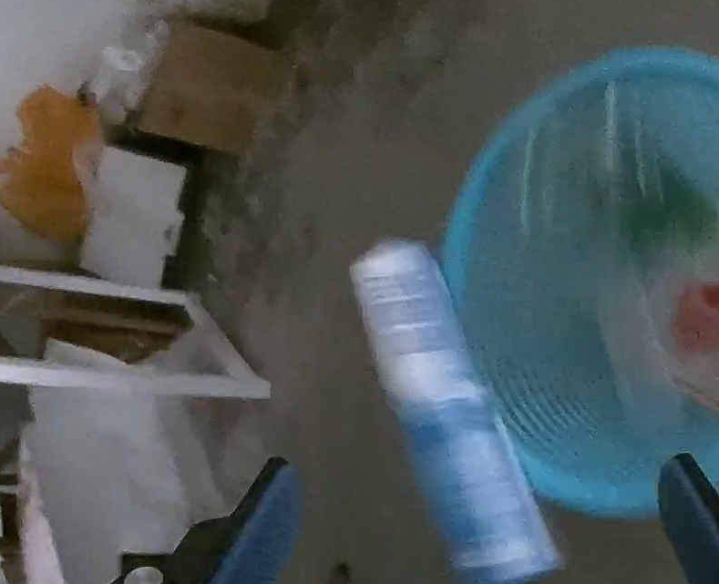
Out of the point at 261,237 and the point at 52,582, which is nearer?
the point at 52,582

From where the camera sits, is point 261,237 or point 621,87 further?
point 261,237

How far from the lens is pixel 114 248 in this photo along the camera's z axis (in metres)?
1.499

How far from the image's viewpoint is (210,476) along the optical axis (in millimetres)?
1229

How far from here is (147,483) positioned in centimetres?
124.0

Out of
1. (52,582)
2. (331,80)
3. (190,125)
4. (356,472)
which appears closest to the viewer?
(52,582)

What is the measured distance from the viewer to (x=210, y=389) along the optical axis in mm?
934

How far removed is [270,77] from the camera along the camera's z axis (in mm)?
1289

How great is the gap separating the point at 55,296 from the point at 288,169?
2.685 ft

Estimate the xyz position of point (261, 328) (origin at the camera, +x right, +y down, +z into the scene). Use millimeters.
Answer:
(-196, 70, 1094)

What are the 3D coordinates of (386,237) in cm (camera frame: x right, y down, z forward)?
(3.9, -7.9, 80.7)

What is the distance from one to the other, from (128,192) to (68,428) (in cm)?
65.1

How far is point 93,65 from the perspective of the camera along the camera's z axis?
1695 mm

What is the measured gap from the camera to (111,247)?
58.92 inches

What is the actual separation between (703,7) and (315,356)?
0.746 m

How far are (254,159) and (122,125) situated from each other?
1.830 ft

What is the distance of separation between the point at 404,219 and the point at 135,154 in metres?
1.013

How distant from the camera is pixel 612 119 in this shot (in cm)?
30.3

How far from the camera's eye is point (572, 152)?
0.320 m

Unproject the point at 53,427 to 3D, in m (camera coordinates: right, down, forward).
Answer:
(-0.787, 0.317, 1.228)

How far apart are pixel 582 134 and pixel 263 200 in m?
0.938

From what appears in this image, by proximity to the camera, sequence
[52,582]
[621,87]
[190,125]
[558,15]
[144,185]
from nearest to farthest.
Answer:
1. [621,87]
2. [52,582]
3. [558,15]
4. [190,125]
5. [144,185]

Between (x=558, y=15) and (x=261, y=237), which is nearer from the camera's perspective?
(x=558, y=15)
